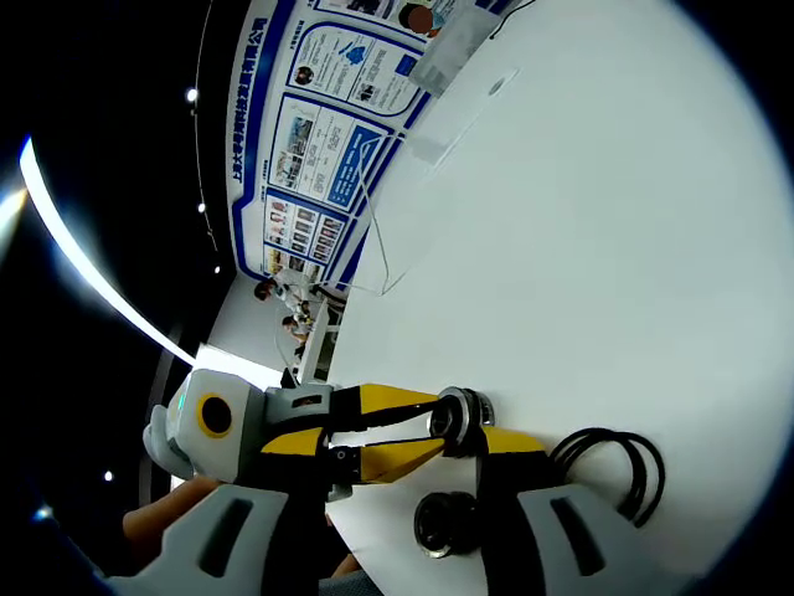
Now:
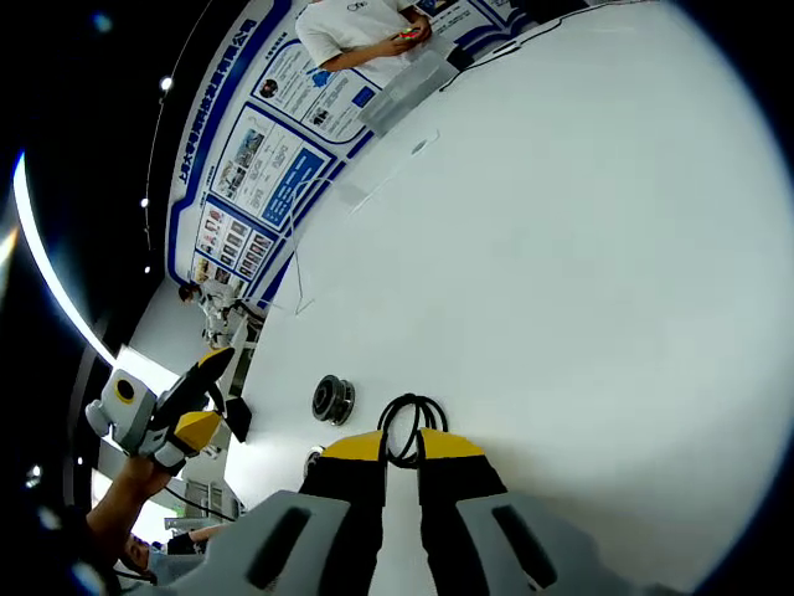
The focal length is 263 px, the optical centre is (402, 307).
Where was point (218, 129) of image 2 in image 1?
[262, 124]
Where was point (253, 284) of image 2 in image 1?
[330, 268]
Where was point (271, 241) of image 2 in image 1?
[341, 223]
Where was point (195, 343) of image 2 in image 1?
[276, 334]
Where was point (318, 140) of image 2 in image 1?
[370, 116]
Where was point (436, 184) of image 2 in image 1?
[545, 113]
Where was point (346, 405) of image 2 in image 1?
[486, 430]
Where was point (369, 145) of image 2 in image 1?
[427, 108]
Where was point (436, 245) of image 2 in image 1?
[587, 181]
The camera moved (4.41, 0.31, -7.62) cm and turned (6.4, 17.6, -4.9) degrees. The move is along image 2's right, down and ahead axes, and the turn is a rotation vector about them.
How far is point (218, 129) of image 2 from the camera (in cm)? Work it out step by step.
In image 1: (262, 124)
Lens distortion: too large to triangulate
Depth ≈ 156.2 cm
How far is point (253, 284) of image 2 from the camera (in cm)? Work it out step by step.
In image 1: (330, 268)
Lens distortion: too large to triangulate
Depth ≈ 330.0 cm
